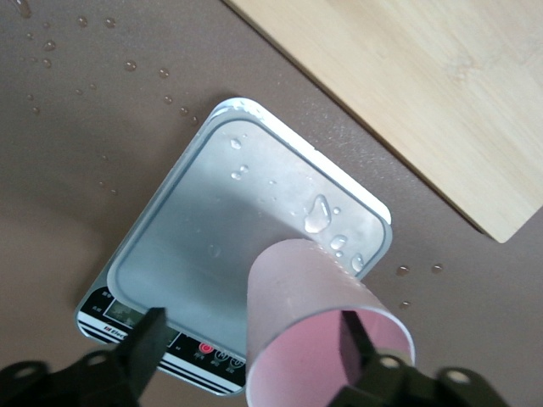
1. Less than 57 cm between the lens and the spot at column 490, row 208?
yes
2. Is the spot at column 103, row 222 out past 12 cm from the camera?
yes
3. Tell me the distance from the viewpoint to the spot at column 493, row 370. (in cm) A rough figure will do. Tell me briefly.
33 cm, roughly.
